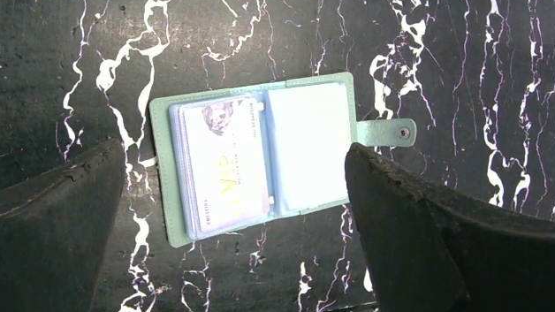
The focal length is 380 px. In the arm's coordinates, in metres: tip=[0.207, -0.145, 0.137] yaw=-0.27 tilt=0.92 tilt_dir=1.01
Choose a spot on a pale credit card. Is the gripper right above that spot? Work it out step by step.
Pale credit card: at (222, 123)
Where the gripper would land: (176, 130)
Offset right in the image ≈ 0.031 m
Offset up in the image ≈ 0.004 m
Image right, in the arm's axes = (cos(yaw), sin(yaw)) = (cos(-0.27), sin(-0.27)) = (0.964, -0.267)
Image up, in the arm's axes = (-sin(yaw), cos(yaw)) = (0.267, 0.964)
Move = offset right × image right + offset up × image up = 0.031 × (0.964, -0.267) + 0.004 × (0.267, 0.964) = (0.031, -0.004) m
New position = tip + move = (0.207, -0.145) + (0.031, -0.004) = (0.238, -0.149) m
Distance to move = √(0.031² + (-0.004)²) = 0.031 m
Lined up (within 0.02 m)? 0.031 ≥ 0.02, so no
